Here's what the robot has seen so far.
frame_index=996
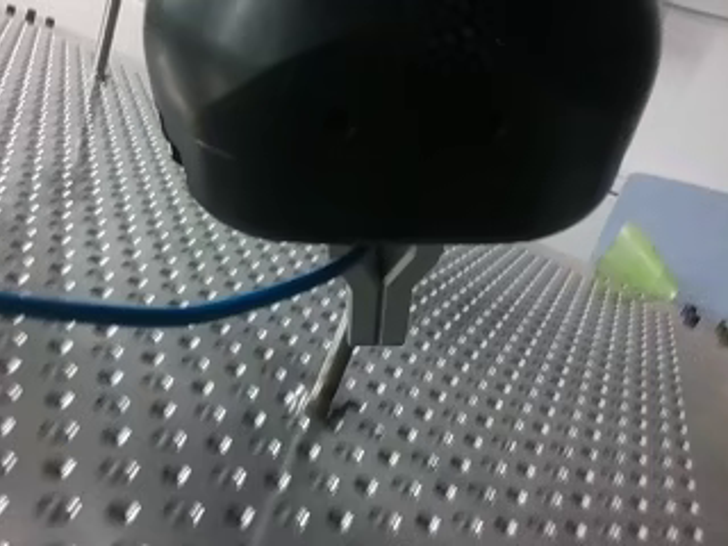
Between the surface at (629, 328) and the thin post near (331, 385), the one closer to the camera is the thin post near (331, 385).
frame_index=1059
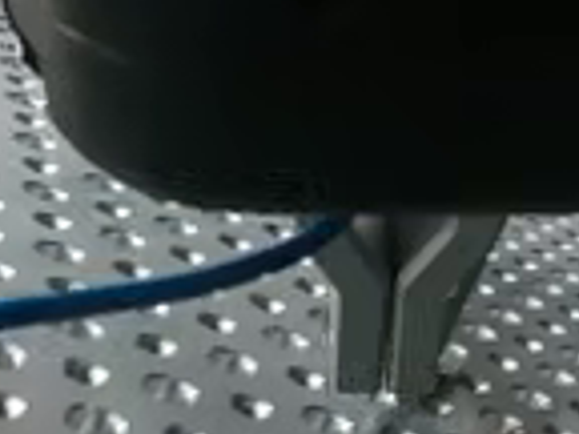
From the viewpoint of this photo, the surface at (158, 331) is 209 millimeters away.
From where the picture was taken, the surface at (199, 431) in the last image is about 183 millimeters away.
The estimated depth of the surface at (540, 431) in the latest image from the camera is 234 millimeters.
